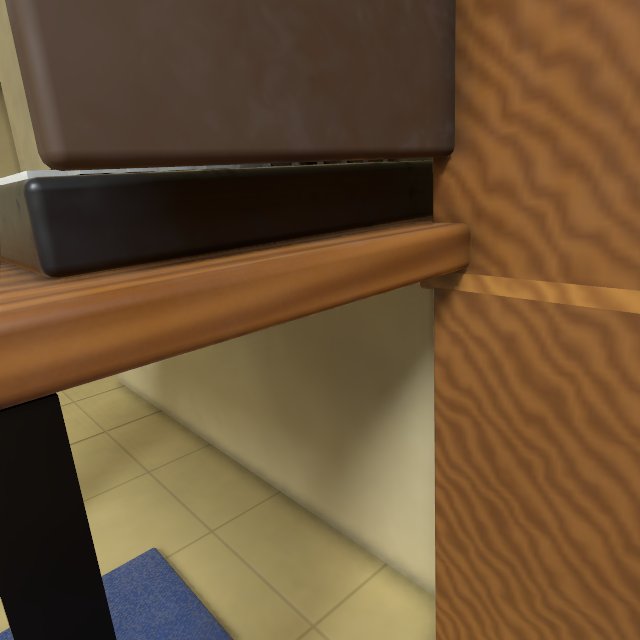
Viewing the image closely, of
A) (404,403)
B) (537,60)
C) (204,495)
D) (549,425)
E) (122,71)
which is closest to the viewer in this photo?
(122,71)

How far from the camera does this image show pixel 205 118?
1.037 ft

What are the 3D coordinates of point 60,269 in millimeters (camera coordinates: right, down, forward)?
(-181, -35, 336)

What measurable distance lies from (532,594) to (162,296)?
555 mm

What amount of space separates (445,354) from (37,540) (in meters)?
0.443

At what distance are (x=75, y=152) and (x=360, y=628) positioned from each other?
2.593 feet

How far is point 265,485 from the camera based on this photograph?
1.147m

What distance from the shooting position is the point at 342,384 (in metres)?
0.861

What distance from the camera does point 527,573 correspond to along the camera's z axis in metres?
0.565

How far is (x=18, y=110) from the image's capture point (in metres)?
3.408

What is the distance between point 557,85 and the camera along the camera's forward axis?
42.0 cm

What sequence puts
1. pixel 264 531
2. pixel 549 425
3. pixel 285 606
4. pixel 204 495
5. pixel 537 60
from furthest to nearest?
pixel 204 495, pixel 264 531, pixel 285 606, pixel 549 425, pixel 537 60

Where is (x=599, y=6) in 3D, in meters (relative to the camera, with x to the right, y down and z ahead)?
(0.223, -0.250, 0.385)

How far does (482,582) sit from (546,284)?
0.402 metres

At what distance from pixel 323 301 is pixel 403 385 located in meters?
0.404

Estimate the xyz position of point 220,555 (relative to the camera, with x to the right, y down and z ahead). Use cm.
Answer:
(-19.4, 45.8, 93.7)

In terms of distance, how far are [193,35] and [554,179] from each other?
329mm

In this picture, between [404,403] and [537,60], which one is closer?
[537,60]

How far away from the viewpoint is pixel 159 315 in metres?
0.295

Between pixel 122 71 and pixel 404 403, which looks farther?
pixel 404 403

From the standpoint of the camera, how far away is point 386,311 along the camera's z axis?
0.741m

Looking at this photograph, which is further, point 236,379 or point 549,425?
point 236,379

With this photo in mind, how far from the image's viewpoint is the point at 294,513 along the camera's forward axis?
1042mm
